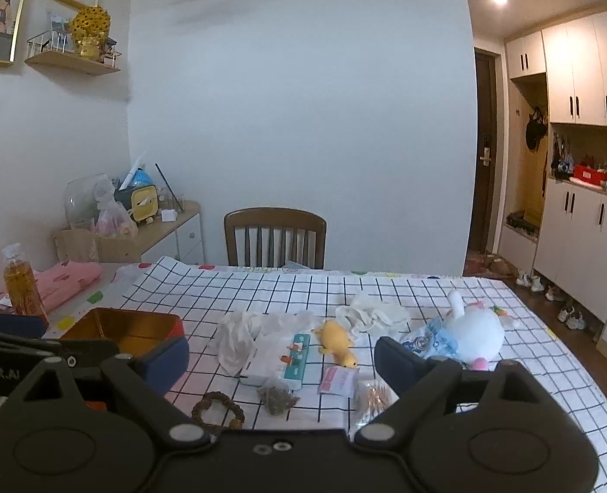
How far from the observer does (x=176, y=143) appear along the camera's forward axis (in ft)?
4.416

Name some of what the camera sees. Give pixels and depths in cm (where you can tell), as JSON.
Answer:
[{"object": "clear bag", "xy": [370, 396]}, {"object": "crumpled white cloth", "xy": [238, 337], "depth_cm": 49.1}, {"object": "yellow plush duck", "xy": [336, 337], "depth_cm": 48.4}, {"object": "open red tin", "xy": [175, 326], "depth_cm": 44.2}, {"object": "white plush toy", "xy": [475, 331], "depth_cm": 42.2}, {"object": "brown bead ring", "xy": [217, 411]}]

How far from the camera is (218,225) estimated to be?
1.465 metres

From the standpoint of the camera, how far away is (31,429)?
0.040 meters

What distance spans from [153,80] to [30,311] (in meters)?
1.218

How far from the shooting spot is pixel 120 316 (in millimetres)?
478

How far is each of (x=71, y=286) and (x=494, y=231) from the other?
3421mm

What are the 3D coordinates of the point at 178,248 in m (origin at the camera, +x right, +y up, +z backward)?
(-0.474, -0.005, -1.169)

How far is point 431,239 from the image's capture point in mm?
1468

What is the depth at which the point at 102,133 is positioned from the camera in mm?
1098

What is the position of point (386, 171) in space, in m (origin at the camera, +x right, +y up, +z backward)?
(0.371, 0.333, -1.377)

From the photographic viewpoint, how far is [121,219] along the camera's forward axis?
95.2cm

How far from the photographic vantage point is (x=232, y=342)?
486 millimetres

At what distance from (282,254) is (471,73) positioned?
4.093 feet

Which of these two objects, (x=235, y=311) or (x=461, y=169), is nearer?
(x=235, y=311)

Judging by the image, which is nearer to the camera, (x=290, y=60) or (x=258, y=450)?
(x=258, y=450)

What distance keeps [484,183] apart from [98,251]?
328.9 cm

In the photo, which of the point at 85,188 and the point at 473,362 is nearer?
the point at 473,362
